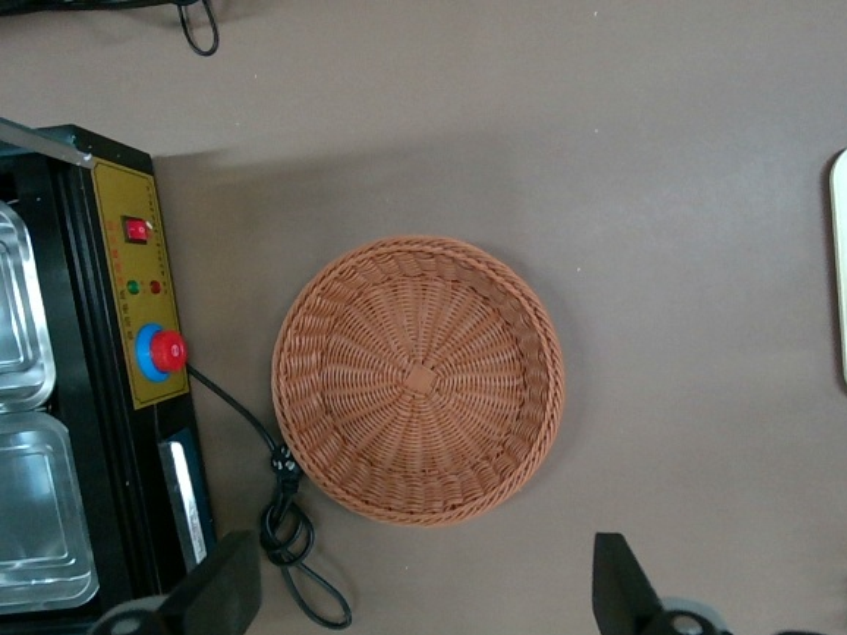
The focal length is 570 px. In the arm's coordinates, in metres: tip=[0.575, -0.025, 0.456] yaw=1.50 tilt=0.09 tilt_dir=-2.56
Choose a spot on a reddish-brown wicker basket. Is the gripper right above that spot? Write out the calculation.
Reddish-brown wicker basket: at (418, 365)
Where the gripper would land: (482, 370)
Error right in the picture ≈ -0.068 m
Error up in the picture ≈ 0.005 m
Picture right, in the arm's axes = (cos(yaw), sin(yaw)) = (cos(1.50), sin(1.50)) = (0.071, 0.997)
Picture up, in the arm's axes = (-sin(yaw), cos(yaw)) = (-0.997, 0.071)
Move = error right * picture right + error up * picture up = -0.068 * (0.071, 0.997) + 0.005 * (-0.997, 0.071) = (-0.010, -0.067) m
Target = tip + move = (0.575, -0.025) + (-0.010, -0.067) = (0.565, -0.092) m
Distance to move = sqrt((-0.010)^2 + (-0.067)^2) = 0.068 m
Lined up (within 0.02 m)? 0.068 >= 0.02, so no
